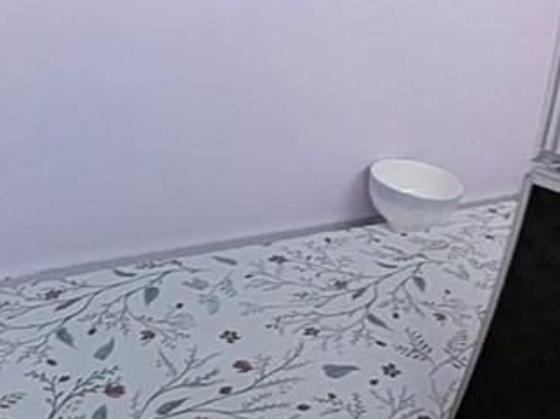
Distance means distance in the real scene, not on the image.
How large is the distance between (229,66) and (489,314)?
390mm

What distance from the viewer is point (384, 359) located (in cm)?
49.9

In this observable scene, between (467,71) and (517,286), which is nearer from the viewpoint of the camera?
(517,286)

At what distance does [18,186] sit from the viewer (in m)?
0.534

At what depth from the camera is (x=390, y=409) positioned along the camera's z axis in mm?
441

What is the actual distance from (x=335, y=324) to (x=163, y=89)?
0.281 meters

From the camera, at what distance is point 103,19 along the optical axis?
1.679 ft

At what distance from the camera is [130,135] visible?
57.3cm

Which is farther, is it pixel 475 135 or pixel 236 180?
pixel 475 135

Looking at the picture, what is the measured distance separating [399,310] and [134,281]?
0.859 feet

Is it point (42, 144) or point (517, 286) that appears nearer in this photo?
point (517, 286)

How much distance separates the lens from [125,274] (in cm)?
56.8

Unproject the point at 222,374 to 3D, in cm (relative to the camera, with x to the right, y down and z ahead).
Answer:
(-4.4, 13.2, 45.6)

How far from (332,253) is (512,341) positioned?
14.03 inches

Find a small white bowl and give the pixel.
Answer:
[415,191]

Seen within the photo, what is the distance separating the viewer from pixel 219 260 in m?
0.615

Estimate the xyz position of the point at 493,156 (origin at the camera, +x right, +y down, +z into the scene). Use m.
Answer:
(0.327, -0.083, 0.869)

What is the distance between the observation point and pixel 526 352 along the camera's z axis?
0.307 metres
